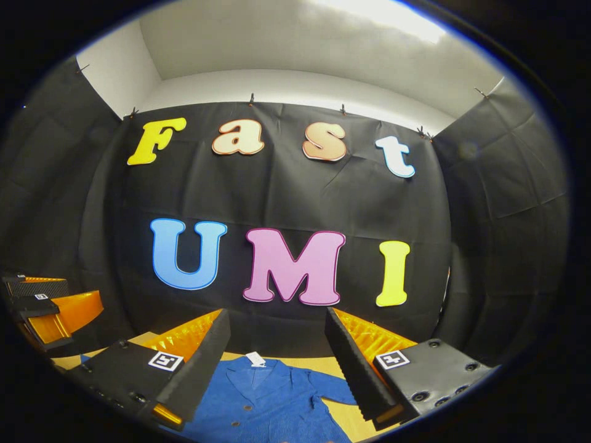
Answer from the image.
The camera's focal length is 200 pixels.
The surface at (414, 223): less than 77 inches from camera?
A: No
B: Yes
B
Depth reading at the surface at (249, 80)?
A: 89.2 inches
B: 329.2 inches
C: 46.4 inches
D: 171.3 inches
C
Estimate how far from the lens the surface at (199, 283) is.
A: 29.3 inches
B: 58.1 inches
A
Do you think the surface at (338, 262) or the surface at (308, 85) is closer to the camera?
A: the surface at (308, 85)
B: the surface at (338, 262)
B
